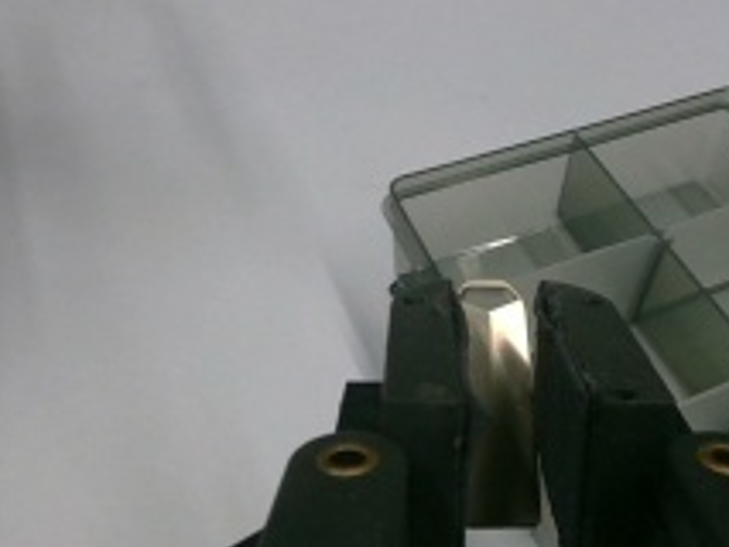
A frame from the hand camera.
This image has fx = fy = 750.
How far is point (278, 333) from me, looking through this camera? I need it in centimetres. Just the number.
23.7
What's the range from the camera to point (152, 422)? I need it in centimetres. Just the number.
21.9
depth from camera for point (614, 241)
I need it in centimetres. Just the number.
22.9
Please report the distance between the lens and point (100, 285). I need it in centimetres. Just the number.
25.3
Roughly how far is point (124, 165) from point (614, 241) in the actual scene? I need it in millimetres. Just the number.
181
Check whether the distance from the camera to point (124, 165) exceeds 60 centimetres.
no
